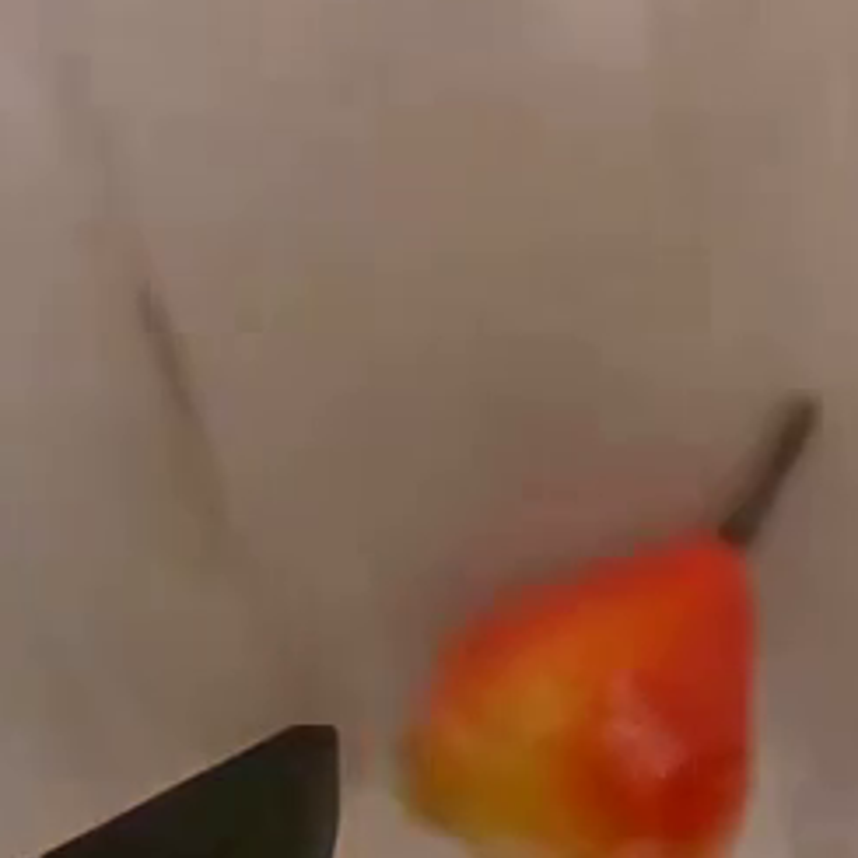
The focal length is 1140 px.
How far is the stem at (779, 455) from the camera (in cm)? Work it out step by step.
True size ≈ 1.5 cm
Edges: (732, 544), (811, 395)
Size in pixels = √((811 - 732)² + (544 - 395)²) = 169 px
Distance = focal length × true size / size in pixels = 1140 × 1.5 / 169 = 10.1 cm
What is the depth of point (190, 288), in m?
0.097
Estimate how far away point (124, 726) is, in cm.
10.9
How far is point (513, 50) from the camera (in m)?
0.092
